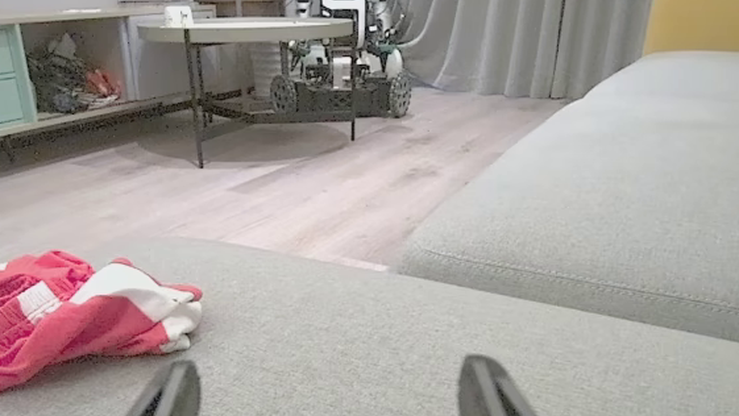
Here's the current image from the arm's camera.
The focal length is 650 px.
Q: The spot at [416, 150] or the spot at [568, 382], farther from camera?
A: spot at [416, 150]
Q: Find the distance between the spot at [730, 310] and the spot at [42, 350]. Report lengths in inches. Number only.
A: 22
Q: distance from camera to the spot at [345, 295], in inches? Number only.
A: 20
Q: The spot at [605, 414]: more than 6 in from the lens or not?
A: Yep
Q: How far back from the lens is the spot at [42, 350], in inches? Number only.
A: 14
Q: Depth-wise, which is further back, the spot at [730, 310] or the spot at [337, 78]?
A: spot at [337, 78]
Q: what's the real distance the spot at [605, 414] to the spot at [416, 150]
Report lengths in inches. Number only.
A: 94
